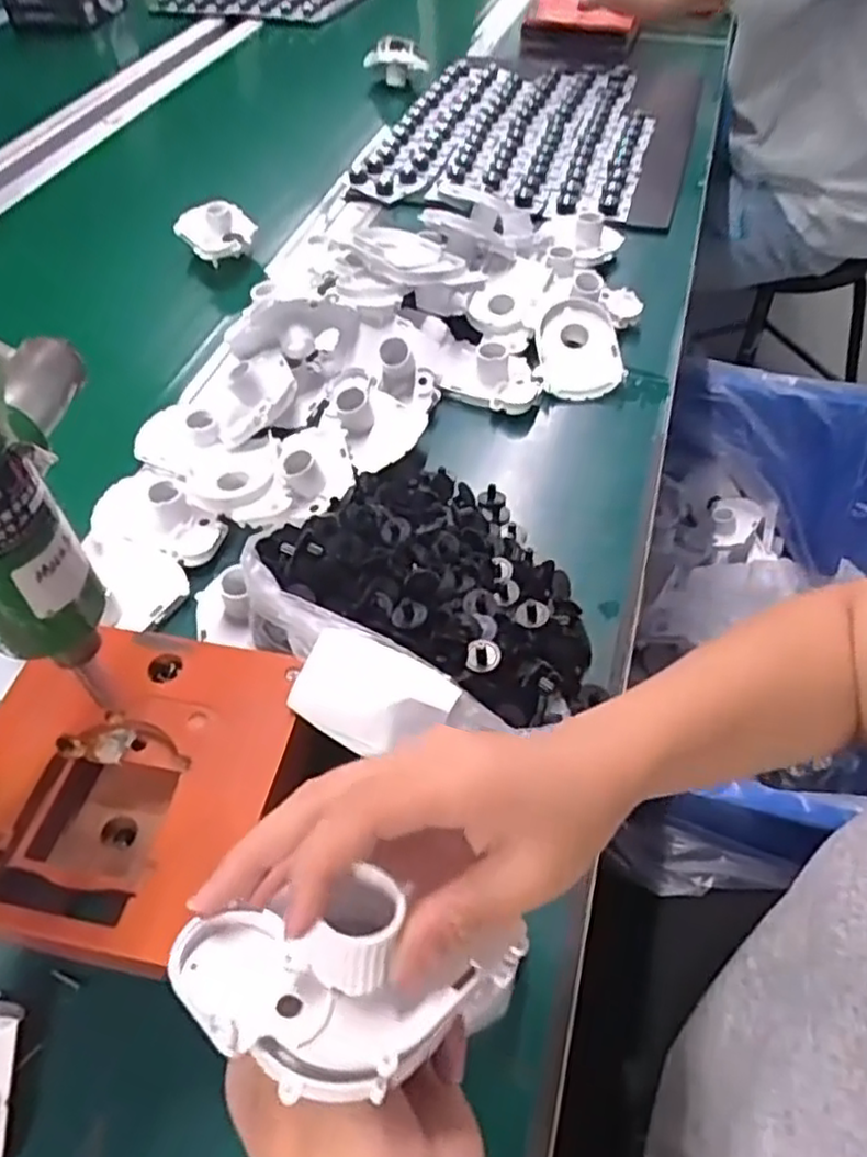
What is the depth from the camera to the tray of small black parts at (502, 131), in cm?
96.8
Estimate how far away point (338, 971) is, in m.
0.211
